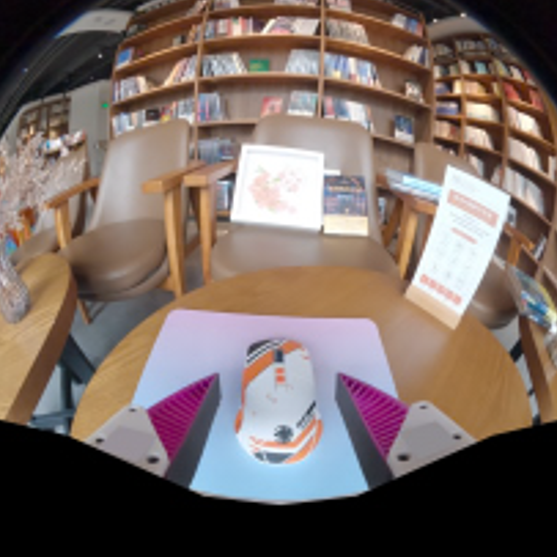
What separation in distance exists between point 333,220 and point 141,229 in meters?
0.667

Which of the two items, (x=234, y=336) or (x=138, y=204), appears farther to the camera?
(x=138, y=204)

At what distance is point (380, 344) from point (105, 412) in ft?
1.035

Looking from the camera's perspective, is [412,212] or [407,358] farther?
[412,212]

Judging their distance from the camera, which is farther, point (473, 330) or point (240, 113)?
point (240, 113)

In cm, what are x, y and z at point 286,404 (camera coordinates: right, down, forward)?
(0.6, 9.2, 15.9)

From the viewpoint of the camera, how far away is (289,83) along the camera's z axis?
53.34 inches

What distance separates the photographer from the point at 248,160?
2.436 ft

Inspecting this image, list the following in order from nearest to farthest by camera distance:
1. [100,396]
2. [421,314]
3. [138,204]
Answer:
[100,396]
[421,314]
[138,204]

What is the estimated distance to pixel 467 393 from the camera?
0.633 feet

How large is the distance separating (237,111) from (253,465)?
204.3 centimetres

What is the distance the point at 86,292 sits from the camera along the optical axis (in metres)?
0.512

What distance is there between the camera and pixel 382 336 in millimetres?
275

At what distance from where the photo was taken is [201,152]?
4.983ft

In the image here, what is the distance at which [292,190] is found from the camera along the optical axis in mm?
753

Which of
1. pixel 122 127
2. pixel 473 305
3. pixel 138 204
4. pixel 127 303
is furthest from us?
pixel 122 127

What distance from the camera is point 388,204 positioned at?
1682mm

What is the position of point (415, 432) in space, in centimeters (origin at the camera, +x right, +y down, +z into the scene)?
(5.8, 6.4, 7.2)

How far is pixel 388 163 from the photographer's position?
1.675 metres

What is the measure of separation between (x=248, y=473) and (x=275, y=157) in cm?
82.2

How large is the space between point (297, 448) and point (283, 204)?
2.346 feet

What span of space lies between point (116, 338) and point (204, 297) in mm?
840

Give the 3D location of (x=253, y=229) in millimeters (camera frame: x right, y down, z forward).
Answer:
(-76, -153, 731)
